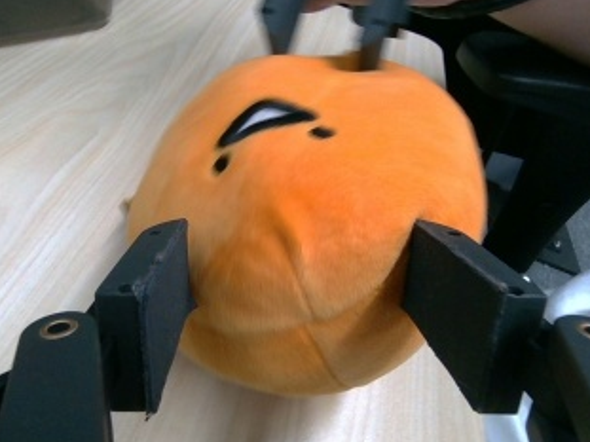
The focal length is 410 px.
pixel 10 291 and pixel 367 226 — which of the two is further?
pixel 10 291

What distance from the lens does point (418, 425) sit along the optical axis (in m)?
0.174

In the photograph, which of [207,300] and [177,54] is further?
[177,54]

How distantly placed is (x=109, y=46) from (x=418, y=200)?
279 mm

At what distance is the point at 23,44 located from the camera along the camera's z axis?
264 mm

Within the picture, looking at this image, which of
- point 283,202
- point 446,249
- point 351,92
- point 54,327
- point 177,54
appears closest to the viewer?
point 54,327

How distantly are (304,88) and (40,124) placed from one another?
172 mm

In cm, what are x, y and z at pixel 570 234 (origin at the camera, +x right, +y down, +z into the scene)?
(95.9, 4.7, 151.4)

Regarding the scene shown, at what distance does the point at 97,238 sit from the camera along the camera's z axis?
185mm

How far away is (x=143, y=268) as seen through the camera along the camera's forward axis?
0.074 metres

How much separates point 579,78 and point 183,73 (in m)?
0.308

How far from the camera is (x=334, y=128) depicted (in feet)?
0.391

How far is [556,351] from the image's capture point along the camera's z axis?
2.69 inches

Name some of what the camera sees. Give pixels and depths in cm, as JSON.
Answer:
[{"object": "plush", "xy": [306, 211], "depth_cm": 10.8}]

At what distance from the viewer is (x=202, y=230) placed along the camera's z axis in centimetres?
10.3

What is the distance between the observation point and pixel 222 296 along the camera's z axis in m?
0.103

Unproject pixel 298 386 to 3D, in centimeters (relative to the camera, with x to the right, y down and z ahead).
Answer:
(0.1, 4.9, 12.2)

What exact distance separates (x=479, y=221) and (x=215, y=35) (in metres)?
0.299
